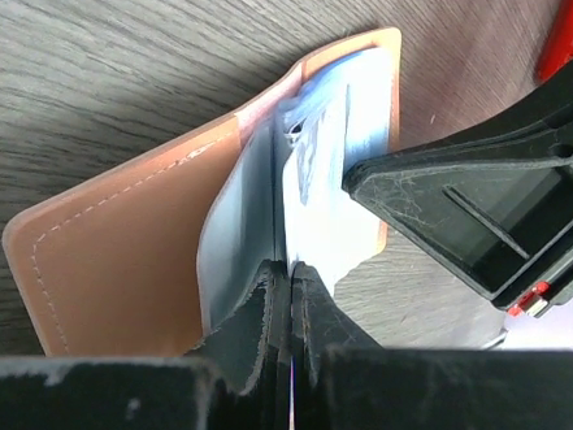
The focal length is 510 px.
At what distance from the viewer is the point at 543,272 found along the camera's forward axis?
0.201 meters

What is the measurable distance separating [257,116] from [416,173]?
71 millimetres

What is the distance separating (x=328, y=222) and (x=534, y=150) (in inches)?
3.32

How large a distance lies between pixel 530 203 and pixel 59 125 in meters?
0.174

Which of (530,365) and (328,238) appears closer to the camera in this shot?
(530,365)

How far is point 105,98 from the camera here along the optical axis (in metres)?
0.114

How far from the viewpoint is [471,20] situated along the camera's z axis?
0.262m

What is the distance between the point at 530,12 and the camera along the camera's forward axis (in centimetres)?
33.5

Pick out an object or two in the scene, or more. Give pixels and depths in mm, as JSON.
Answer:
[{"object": "white card", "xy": [331, 178], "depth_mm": 173}]

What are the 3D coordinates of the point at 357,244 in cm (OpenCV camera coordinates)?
(2.9, 1.2, 20.9)

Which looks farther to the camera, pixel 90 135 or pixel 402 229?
pixel 402 229

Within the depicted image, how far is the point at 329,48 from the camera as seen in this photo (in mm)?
167

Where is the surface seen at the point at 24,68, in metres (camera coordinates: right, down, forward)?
(-0.050, -0.028, 0.098)

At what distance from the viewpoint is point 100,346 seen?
0.124 meters

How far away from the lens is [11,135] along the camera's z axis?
0.331 feet

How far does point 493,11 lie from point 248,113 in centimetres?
21.0

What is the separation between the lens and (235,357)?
0.262 ft

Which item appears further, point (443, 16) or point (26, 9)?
point (443, 16)
